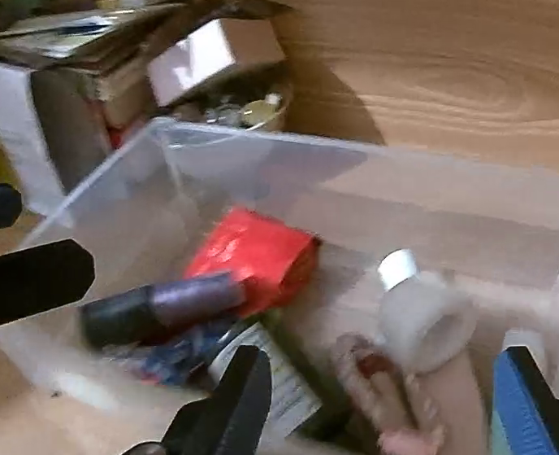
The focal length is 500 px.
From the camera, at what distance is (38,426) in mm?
241

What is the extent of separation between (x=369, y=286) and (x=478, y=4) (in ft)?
0.624

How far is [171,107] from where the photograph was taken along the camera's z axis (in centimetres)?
35.7

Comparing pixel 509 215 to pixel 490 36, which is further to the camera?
pixel 490 36

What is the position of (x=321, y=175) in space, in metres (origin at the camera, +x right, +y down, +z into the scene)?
(0.022, -0.028, 0.272)

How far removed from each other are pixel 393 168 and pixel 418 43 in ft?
0.406

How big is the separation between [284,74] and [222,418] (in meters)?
0.317

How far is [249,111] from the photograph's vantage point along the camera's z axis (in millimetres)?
335

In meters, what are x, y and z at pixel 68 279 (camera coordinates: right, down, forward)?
(-0.064, 0.015, 0.142)

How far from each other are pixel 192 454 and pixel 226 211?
0.836 ft

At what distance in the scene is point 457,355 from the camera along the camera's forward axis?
0.210 m

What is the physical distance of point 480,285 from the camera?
26.1 centimetres

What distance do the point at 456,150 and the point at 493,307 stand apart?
0.470 feet

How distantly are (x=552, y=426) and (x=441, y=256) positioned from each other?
0.650 ft

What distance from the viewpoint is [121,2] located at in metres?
0.347

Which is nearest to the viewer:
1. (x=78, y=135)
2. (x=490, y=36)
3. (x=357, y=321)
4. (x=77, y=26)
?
(x=357, y=321)

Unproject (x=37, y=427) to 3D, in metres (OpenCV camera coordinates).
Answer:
(-0.139, 0.107, 0.240)

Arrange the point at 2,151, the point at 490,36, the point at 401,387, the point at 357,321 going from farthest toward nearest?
the point at 2,151 > the point at 490,36 > the point at 357,321 > the point at 401,387

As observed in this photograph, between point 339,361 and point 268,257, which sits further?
point 268,257

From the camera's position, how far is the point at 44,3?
43.7 cm

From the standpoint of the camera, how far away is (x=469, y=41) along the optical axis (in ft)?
0.974

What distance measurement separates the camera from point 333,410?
0.179m

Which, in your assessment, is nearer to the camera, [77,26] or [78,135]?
[77,26]
